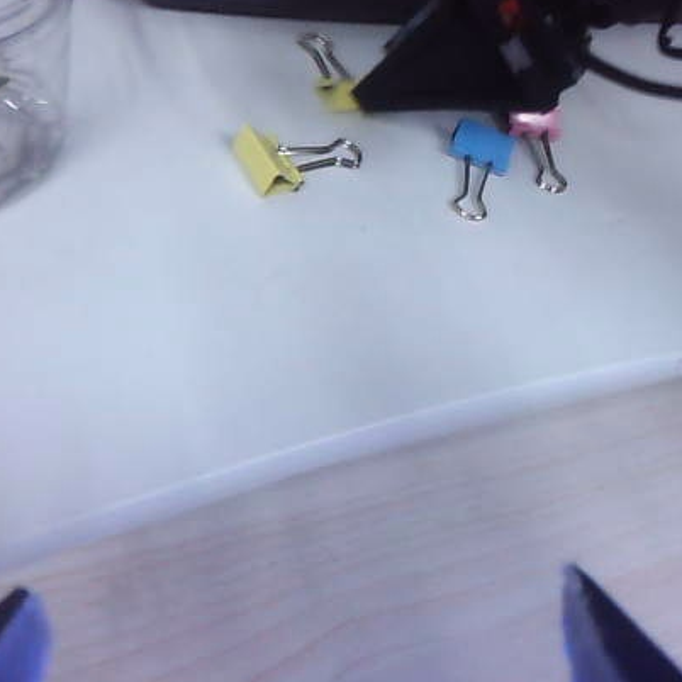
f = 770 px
how far in front of the tool tip is the blue clip at pixel (479, 145), along the approach
Answer:
0.246 meters
Test item: indicate whether the blue clip at pixel (479, 145) is located left or right of the gripper.
Answer:
right
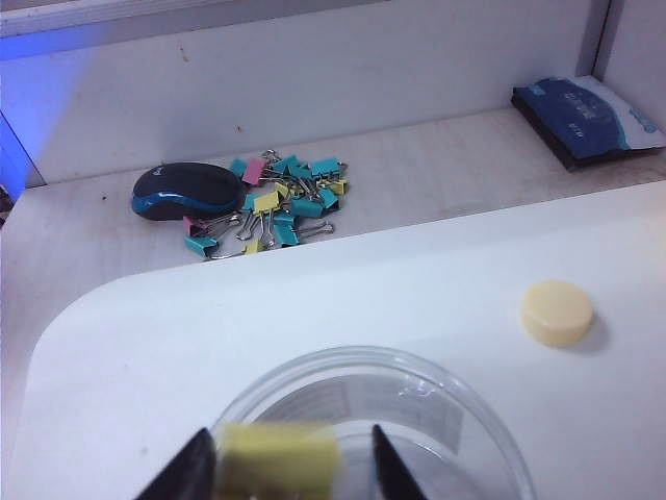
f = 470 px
how far in front of the tool tip is the mouse, along the approach
Answer:
0.311 meters
Test item: indicate whether the mouse is located left or right of the gripper.
Answer:
left
